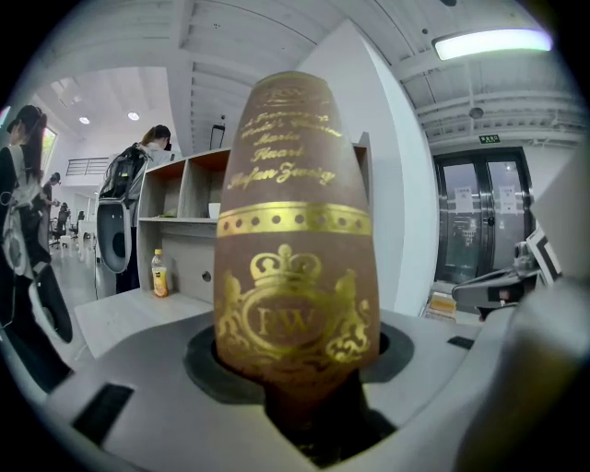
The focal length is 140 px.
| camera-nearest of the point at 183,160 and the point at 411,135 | point at 183,160 |
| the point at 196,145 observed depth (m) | 2.351 |
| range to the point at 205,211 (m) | 0.474 |
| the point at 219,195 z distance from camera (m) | 0.479 |
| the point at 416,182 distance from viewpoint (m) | 0.434 |
